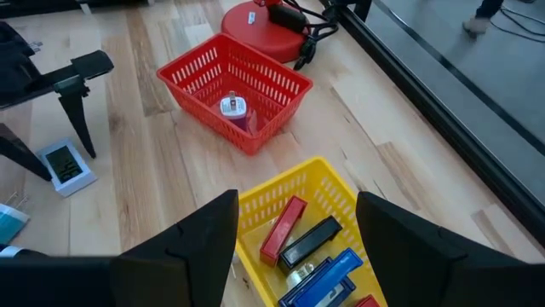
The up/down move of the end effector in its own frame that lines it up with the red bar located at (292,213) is 8.6 cm down.
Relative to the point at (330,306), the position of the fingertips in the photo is higher.
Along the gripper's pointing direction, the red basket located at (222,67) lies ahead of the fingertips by 32.0 cm.
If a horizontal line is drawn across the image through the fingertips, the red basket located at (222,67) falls above it.
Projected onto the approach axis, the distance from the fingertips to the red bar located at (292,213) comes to 12.6 cm.
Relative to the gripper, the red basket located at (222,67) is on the left.
